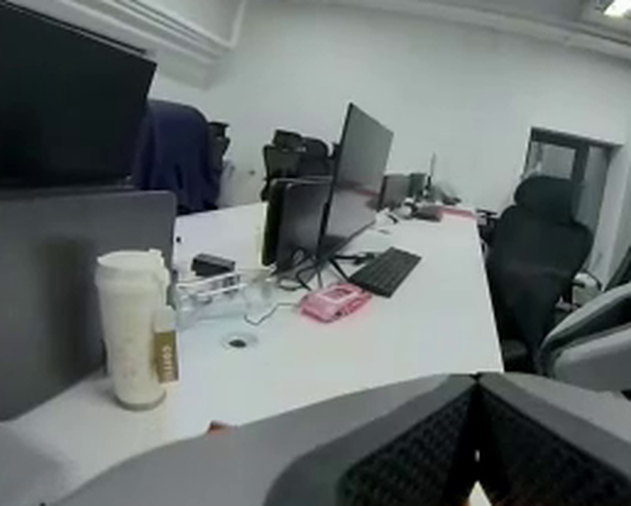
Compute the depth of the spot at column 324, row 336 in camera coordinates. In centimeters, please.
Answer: 78.5 centimeters
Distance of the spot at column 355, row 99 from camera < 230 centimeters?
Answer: no
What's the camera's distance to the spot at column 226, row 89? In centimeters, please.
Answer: 459.8 centimeters
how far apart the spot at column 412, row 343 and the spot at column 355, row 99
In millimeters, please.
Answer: 3811 millimeters
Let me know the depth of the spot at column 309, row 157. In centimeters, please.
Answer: 325.4 centimeters
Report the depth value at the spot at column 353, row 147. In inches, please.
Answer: 35.8 inches
